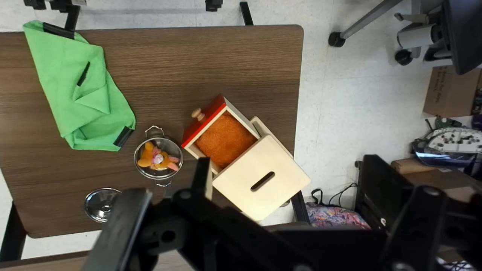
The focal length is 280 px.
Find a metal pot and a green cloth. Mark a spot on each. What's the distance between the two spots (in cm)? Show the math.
Metal pot: at (156, 136), depth ≈ 57.3 cm
Green cloth: at (92, 113), depth ≈ 52.4 cm
Difference across the image ≈ 11.4 cm
Depth difference = 57.3 − 52.4 = 4.9 cm
Total distance = √(difference across the image² + depth difference²) = √(11.4² + 4.9²) = 12.4 cm
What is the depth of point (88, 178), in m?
0.59
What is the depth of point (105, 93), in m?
0.52
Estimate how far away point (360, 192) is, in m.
1.56
